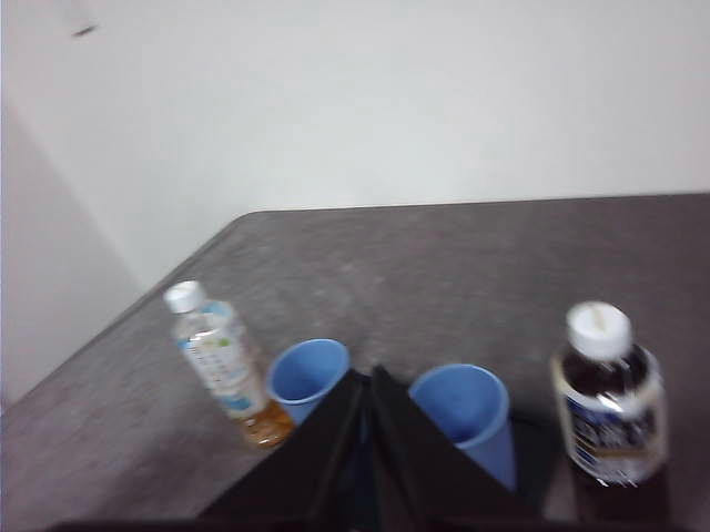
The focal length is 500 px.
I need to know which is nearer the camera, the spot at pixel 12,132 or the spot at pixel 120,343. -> spot at pixel 120,343
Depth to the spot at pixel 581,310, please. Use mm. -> 307
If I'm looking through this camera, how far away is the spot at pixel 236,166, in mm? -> 1069
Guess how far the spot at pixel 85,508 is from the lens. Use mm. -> 573
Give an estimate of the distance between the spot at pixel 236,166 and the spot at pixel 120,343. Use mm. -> 429
